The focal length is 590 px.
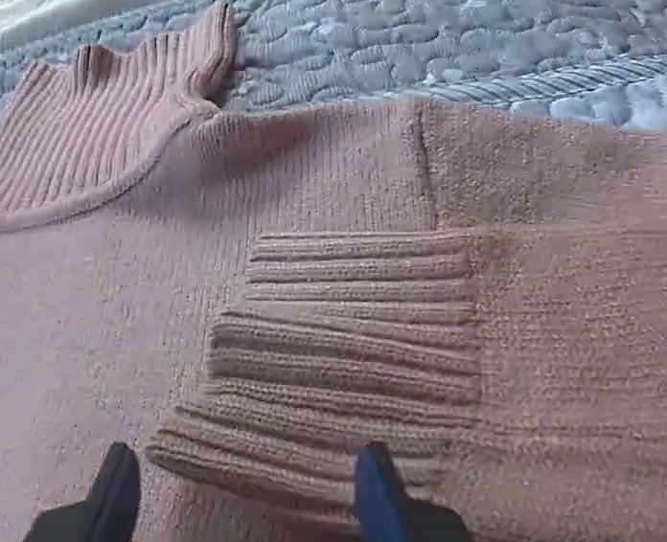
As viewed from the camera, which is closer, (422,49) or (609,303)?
(609,303)

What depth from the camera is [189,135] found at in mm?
220

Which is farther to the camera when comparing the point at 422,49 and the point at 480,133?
the point at 422,49

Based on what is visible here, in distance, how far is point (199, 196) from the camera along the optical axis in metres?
0.22

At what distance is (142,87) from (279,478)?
248mm

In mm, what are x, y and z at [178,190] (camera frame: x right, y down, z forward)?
(-60, -33, 226)

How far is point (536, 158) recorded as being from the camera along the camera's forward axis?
196 mm

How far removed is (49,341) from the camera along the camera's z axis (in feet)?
0.62

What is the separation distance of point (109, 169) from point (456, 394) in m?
0.18

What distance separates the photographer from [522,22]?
262mm

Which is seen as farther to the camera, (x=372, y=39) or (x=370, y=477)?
(x=372, y=39)

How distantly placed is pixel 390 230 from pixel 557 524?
0.11 m

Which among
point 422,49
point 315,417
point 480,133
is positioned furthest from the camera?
point 422,49

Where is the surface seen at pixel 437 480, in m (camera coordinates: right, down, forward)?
(0.025, 0.047, 0.126)

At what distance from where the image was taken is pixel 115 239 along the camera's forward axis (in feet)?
0.72

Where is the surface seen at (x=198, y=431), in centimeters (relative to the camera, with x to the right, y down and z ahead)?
(-3.4, 4.1, 14.3)

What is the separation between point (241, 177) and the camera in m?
0.22

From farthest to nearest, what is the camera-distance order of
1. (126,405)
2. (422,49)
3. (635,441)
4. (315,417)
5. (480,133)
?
(422,49) > (480,133) > (126,405) > (315,417) > (635,441)

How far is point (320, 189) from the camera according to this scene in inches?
8.23

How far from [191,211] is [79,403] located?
0.09 m

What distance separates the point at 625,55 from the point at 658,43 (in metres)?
0.03

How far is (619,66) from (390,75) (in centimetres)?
10.5

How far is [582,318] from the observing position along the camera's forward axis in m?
0.15
